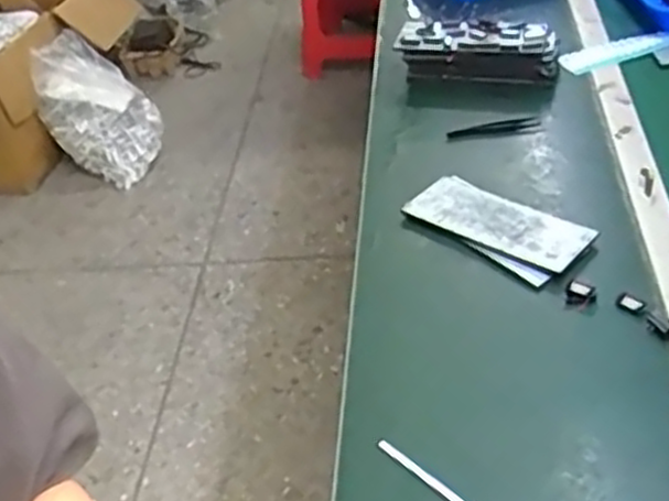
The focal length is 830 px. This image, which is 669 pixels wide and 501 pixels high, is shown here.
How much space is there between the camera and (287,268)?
6.412 feet

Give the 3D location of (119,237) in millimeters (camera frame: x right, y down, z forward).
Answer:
(-531, -30, 2109)

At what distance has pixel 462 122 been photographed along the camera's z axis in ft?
3.400

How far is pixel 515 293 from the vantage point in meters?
0.790

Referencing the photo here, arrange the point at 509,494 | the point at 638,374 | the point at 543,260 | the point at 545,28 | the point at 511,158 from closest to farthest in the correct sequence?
the point at 509,494
the point at 638,374
the point at 543,260
the point at 511,158
the point at 545,28

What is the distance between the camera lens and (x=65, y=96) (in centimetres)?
219.4

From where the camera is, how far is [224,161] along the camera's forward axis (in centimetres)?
232.7

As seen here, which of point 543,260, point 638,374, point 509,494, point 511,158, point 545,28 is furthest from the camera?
point 545,28

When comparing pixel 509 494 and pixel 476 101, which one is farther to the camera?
pixel 476 101

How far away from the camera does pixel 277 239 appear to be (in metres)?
2.020

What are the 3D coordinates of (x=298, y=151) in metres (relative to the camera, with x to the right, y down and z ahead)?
(-0.095, -0.268, 2.289)

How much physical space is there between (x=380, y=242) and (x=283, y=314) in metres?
0.969

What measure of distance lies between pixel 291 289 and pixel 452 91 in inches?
36.51

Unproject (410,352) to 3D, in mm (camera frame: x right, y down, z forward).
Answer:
(72, 97, 766)

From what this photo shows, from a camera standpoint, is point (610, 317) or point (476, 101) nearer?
point (610, 317)

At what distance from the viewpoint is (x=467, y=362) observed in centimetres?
74.6

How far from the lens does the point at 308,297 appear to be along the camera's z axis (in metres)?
1.892

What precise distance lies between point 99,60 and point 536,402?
1876 millimetres

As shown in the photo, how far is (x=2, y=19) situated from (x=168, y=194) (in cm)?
59.2

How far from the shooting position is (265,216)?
2.103 metres

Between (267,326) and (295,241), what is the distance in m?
0.263

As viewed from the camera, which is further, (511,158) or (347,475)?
(511,158)

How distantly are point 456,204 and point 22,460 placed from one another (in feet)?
2.052
